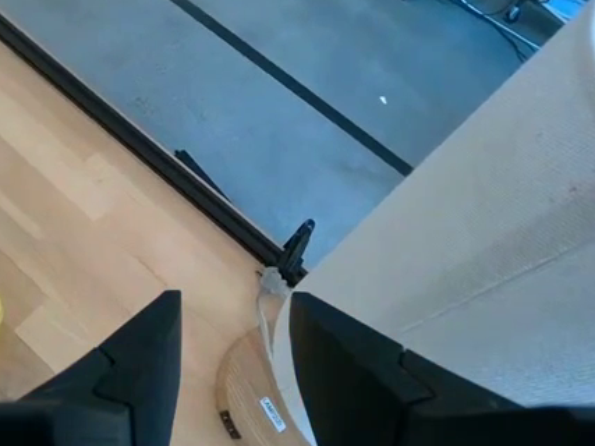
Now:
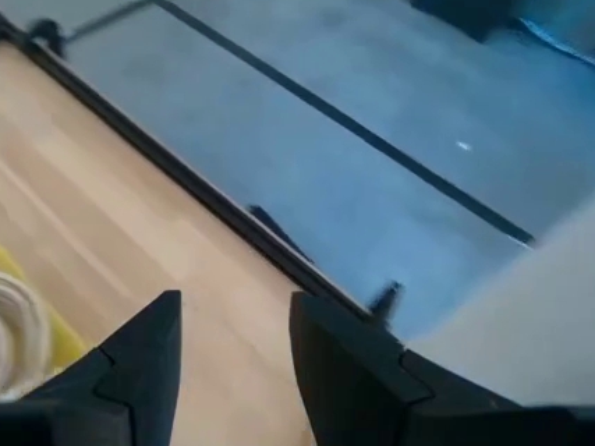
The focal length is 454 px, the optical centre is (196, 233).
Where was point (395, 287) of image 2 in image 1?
[310, 225]
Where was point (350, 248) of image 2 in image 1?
[275, 197]
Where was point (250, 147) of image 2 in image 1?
[178, 92]
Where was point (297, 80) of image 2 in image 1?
[227, 24]
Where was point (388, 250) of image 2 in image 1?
[310, 198]
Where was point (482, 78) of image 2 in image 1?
[403, 34]
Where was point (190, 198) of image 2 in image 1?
[106, 134]
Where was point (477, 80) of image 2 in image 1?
[398, 35]
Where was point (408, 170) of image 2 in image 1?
[332, 121]
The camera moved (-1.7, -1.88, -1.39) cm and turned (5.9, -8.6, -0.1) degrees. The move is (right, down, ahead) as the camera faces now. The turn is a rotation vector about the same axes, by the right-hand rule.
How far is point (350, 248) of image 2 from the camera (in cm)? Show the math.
In image 1: (275, 197)
Lens distortion: small
Corrected for the turn = (275, 197) rotated by (-5.9, 8.6, 0.1) degrees = (347, 244)
Parallax in y = 244 - 248 = -4 px, too small to triangulate
Estimated depth ≈ 159.0 cm
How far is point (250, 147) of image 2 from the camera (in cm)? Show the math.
In image 1: (178, 92)
Lens distortion: small
Corrected for the turn = (178, 92) rotated by (-5.9, 8.6, 0.1) degrees = (246, 141)
Parallax in y = 141 - 147 = -6 px, too small to triangulate
Estimated depth ≈ 179.6 cm
